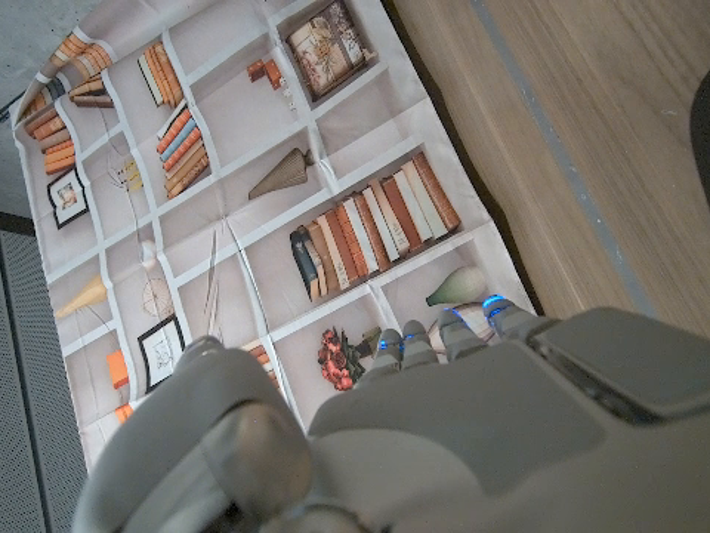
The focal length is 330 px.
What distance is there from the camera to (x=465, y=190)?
503mm

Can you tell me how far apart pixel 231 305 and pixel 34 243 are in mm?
1365

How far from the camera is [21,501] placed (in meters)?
0.917

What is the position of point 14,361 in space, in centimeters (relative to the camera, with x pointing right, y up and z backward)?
(-121.2, -31.1, -105.5)

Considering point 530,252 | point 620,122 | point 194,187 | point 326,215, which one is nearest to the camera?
point 620,122

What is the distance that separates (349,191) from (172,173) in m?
0.379

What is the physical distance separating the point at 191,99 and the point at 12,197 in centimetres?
116.4

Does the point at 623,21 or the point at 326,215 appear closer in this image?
the point at 623,21

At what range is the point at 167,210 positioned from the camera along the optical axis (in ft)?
2.073

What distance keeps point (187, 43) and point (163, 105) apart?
120mm

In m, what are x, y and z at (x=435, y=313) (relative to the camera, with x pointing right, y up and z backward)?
(0.116, -0.064, -0.492)

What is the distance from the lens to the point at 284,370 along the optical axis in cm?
52.7

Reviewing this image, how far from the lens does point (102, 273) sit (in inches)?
24.98

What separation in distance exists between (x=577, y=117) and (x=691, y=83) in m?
0.087

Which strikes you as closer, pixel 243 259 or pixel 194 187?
pixel 243 259

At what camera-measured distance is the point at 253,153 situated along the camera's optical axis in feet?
2.019

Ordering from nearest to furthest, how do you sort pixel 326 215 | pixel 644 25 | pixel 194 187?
pixel 644 25 → pixel 326 215 → pixel 194 187

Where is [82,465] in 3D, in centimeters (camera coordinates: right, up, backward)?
(-100.9, -67.4, -110.0)

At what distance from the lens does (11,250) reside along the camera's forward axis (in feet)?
3.938

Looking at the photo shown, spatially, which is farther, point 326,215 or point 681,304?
point 326,215

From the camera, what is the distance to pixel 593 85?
0.230 meters

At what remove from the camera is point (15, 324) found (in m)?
1.106

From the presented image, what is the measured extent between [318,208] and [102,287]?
0.478 metres
